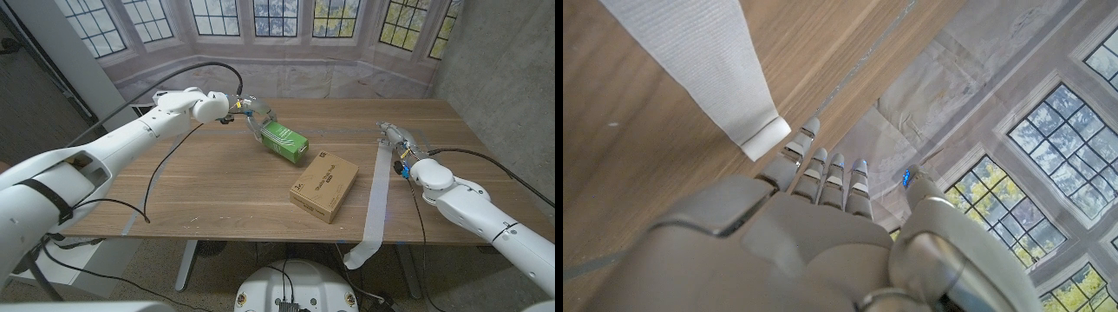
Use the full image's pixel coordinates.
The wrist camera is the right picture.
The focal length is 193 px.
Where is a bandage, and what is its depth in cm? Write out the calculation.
Location: (703, 52)
Edges: (677, 81), (744, 18)
Size in the image = √((744 - 677)² + (81 - 18)²) = 92 px
Real size ≈ 5.4 cm
Distance = focal length · real size / size in the image = 193 · 5.4 / 92 = 11.3 cm
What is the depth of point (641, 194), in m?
0.155
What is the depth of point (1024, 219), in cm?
47.8
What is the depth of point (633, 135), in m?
0.118
